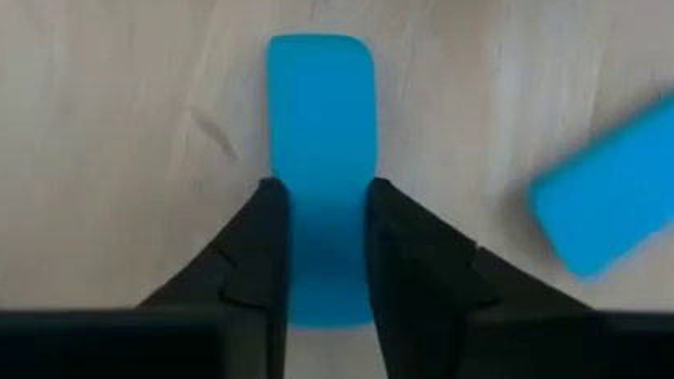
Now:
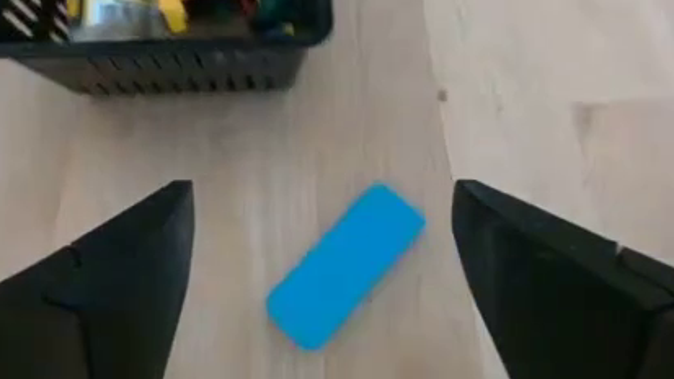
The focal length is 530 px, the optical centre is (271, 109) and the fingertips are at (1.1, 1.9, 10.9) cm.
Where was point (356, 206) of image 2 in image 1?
[663, 106]
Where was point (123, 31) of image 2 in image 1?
out of view
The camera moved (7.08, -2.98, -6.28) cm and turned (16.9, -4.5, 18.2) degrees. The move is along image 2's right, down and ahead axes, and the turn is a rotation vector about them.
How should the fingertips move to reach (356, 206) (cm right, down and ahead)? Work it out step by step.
Match in image 1: (663, 106)
Lens distortion: small
Without the rotation = (663, 106) rotated by (-16.9, 4.5, -18.2) degrees = (737, 127)
Shift in x = 737 - 356 = 381 px
Pixels from centre = 737 - 271 = 466 px
Depth = (focal length · move right - pixels from centre · move ahead) / shift = (530 · 7.08 - 466 · (-6.28)) / 381 = (3752.4 - (-2926.48)) / 381 = 6678.88 / 381 = 17.5 cm
Right of the camera = (x - centre x) · depth / focal length = (356 - 271) · 17.5 / 530 = 2.8 cm
Down from the camera = (y - centre y) · depth / focal length = (206 - 109) · 17.5 / 530 = 3.2 cm
Offset = (right, down, depth) - fingertips = (2.8, 3.2, 17.5) - (1.1, 1.9, 10.9) = (1.7, 1.3, 6.6) cm
Would closing now pinch that exact spot? no
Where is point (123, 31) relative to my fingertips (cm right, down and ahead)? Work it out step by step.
Match in image 1: out of view, so can't triangulate
Depth ≈ 16.8 cm
Right of the camera = (x - centre x) · depth / focal length = (123 - 271) · 16.8 / 530 = -4.7 cm
Down from the camera = (y - centre y) · depth / focal length = (31 - 109) · 16.8 / 530 = -2.5 cm
Offset = (right, down, depth) - fingertips = (-4.7, -2.5, 16.8) - (1.1, 1.9, 10.9) = (-5.8, -4.4, 5.9) cm
Would closing now pinch that exact spot? no
